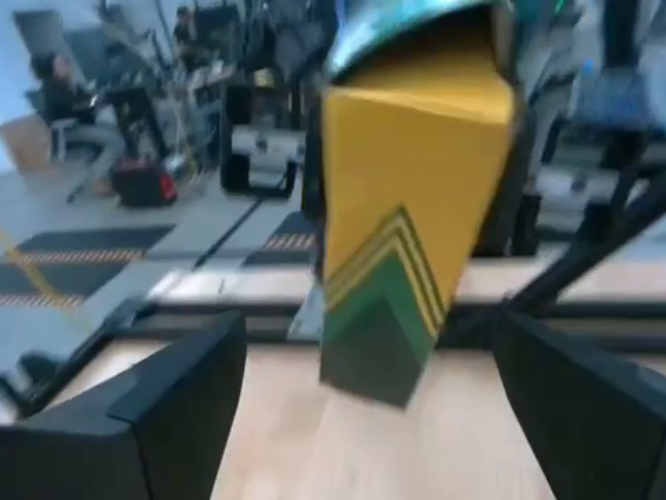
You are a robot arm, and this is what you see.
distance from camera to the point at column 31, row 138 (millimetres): 4567
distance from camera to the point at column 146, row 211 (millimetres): 3705
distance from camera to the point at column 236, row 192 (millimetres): 230
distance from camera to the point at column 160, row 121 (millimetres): 4242
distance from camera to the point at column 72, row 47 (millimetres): 3784
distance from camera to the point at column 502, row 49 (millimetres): 65
